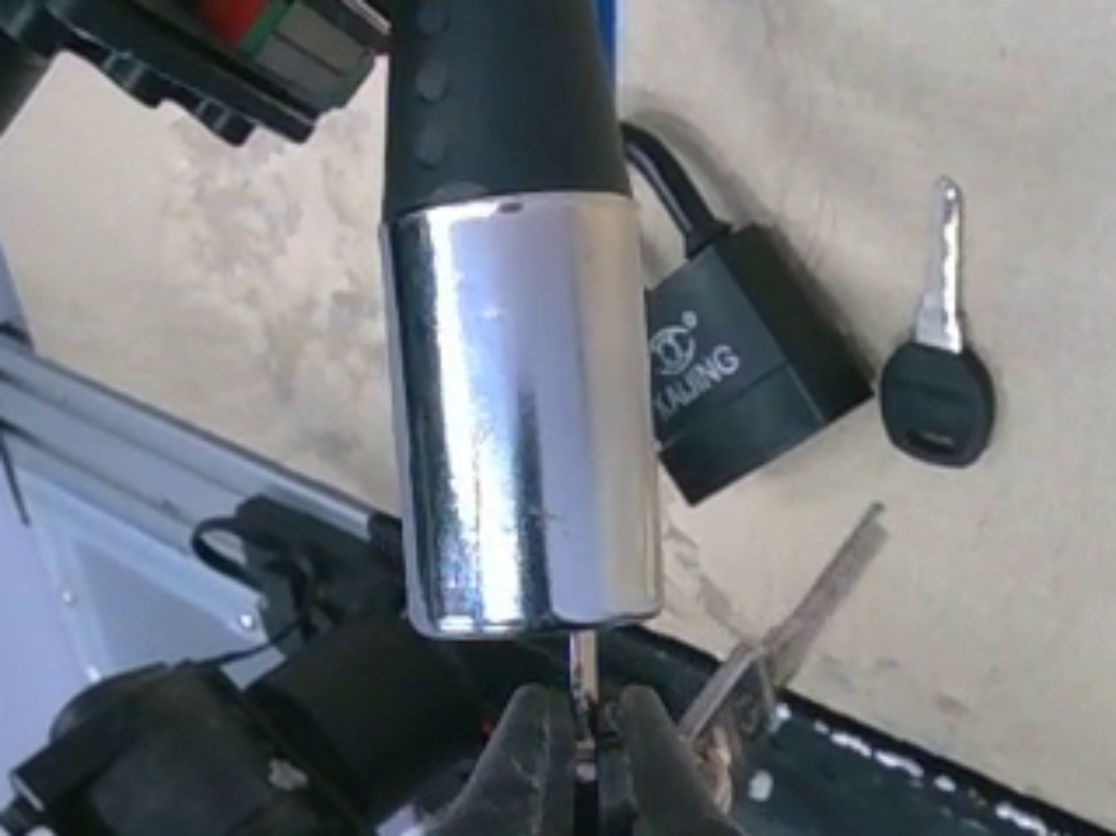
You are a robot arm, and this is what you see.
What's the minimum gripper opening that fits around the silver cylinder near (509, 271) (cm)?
2.5 cm
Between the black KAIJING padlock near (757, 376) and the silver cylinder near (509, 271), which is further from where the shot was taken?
the black KAIJING padlock
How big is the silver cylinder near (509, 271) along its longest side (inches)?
1.6 in
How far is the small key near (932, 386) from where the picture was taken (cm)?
33.0 cm
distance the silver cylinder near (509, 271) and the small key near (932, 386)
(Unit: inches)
8.1 in
